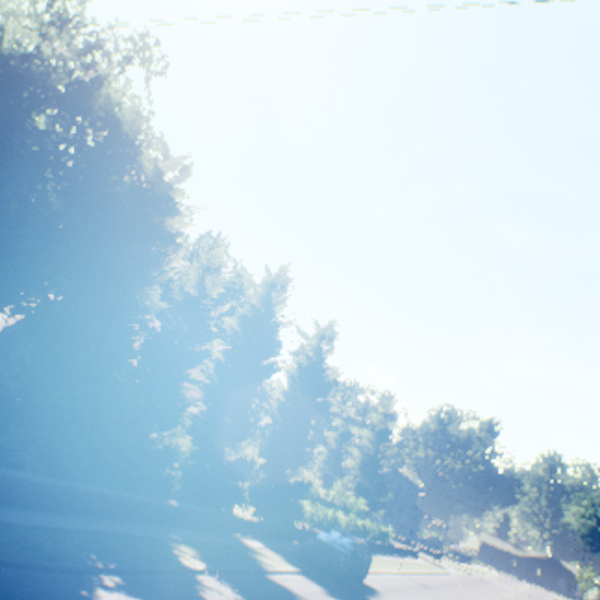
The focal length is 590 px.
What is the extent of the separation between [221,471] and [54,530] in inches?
353

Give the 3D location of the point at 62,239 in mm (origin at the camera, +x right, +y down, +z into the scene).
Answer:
(-8404, -2072, 20303)

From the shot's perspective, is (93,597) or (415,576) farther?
(415,576)

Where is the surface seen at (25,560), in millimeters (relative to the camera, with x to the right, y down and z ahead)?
(-4738, 4466, 9742)

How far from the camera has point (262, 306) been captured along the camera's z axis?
24.7 m

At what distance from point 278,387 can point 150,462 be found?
36.6 ft

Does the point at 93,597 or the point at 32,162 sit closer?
the point at 93,597

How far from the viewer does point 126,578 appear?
37.8ft

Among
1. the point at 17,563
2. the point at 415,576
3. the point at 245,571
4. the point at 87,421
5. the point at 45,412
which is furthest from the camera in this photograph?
the point at 415,576

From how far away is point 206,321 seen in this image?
66.4 ft

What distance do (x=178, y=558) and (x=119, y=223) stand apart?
9.18 m

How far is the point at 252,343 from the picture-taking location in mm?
22901

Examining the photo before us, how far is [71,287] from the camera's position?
15.5 m

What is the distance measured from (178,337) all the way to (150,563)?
7.66 meters

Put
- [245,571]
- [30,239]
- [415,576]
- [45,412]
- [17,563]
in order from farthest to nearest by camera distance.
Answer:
[415,576] > [30,239] > [245,571] > [45,412] > [17,563]

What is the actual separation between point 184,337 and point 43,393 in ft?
17.5

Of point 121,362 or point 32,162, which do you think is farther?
point 32,162

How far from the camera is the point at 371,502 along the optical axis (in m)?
70.3

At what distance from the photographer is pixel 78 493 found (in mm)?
15065

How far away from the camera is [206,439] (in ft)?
73.1

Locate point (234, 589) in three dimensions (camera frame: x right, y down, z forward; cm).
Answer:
(-166, 711, 1422)

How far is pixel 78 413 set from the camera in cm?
1557

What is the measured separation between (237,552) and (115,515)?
14.9 feet
